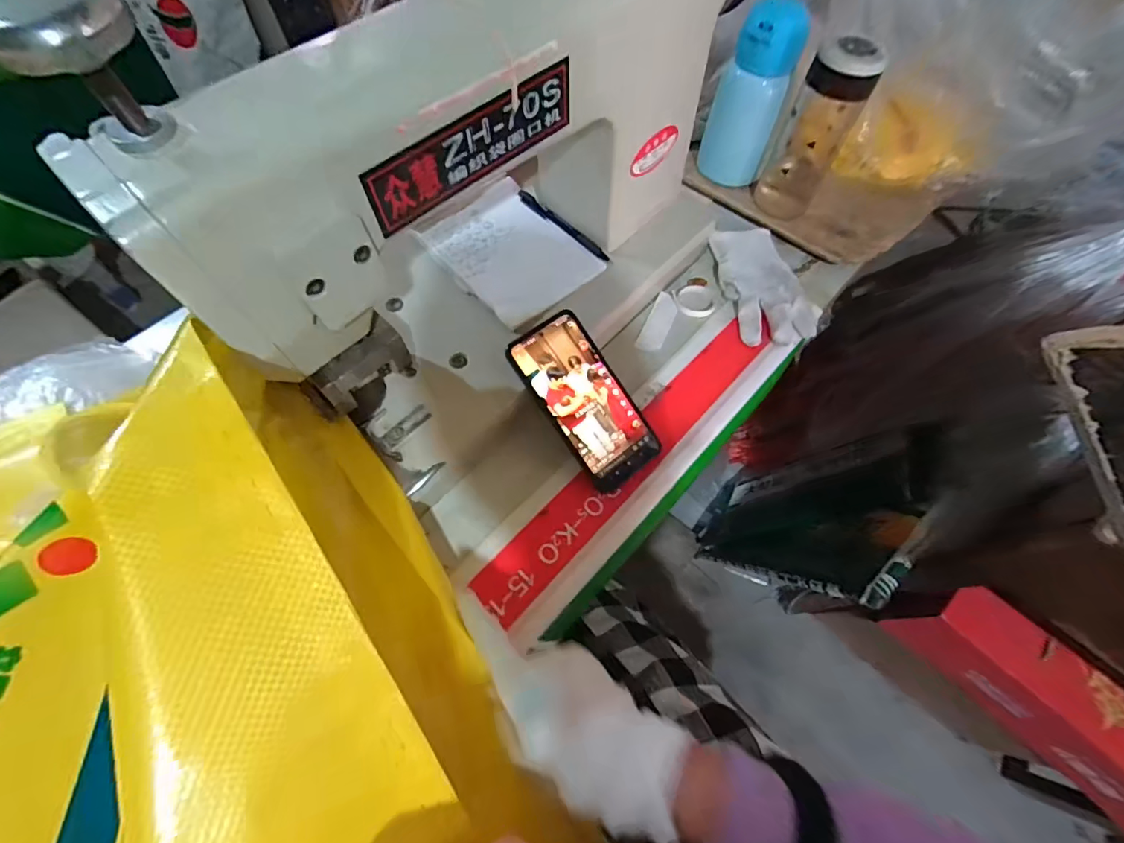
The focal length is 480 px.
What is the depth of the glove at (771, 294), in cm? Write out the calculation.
Edge pixels: (744, 229), (789, 345)
Actual span across the line of sight ≈ 14.1 cm
Span in the image = √((789 − 744)² + (345 − 229)²) = 124 px
Depth = focal length × actual span / span in the image = 480 × 14.1 / 124 = 54.6 cm
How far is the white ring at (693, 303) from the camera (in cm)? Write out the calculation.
Edge pixels: (675, 301), (715, 301)
Actual span across the line of sight ≈ 4.6 cm
Span in the image = 715 − 675 = 40 px
Depth = focal length × actual span / span in the image = 480 × 4.6 / 40 = 55.2 cm
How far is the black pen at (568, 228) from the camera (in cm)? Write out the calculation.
Edge pixels: (518, 192), (609, 261)
Actual span across the line of sight ≈ 12.7 cm
Span in the image = √((609 − 518)² + (261 − 192)²) = 114 px
Depth = focal length × actual span / span in the image = 480 × 12.7 / 114 = 53.5 cm
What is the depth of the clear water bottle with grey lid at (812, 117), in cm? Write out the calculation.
Edge pixels: (862, 36), (772, 217)
Actual span across the line of sight ≈ 22.2 cm
Span in the image = √((862 − 772)² + (217 − 36)²) = 202 px
Depth = focal length × actual span / span in the image = 480 × 22.2 / 202 = 52.8 cm
